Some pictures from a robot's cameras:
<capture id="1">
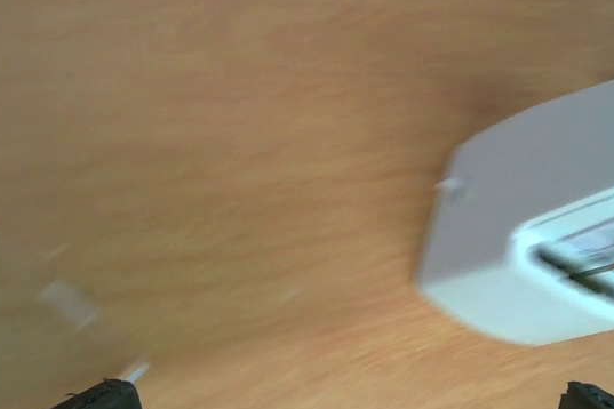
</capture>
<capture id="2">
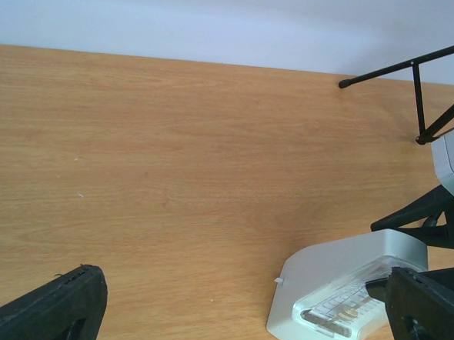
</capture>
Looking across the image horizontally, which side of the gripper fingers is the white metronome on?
right

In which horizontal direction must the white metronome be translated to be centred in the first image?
left

